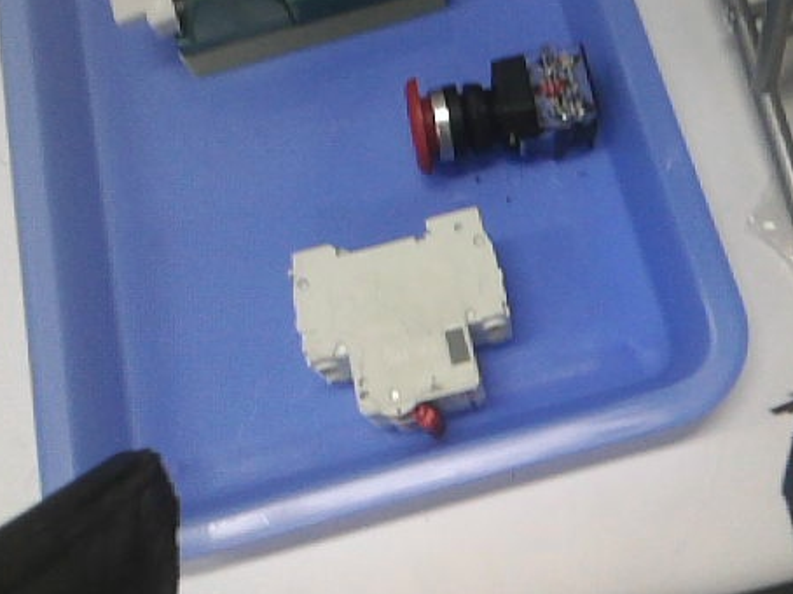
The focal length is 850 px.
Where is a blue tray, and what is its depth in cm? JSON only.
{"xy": [173, 186], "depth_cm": 37.3}
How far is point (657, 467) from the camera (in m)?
0.32
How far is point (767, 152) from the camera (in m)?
0.36
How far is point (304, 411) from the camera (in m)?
0.34
